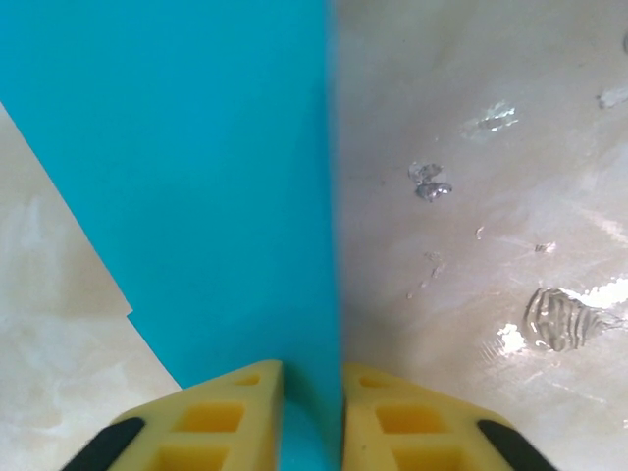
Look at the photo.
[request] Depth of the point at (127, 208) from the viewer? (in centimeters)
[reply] 10.1 centimeters
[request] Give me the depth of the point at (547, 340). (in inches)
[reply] 3.3 inches
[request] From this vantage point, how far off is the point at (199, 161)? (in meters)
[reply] 0.094 meters
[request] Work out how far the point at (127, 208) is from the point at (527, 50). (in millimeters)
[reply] 99 millimeters
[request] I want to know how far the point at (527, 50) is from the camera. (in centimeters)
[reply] 7.7 centimeters
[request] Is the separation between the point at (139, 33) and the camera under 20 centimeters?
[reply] yes
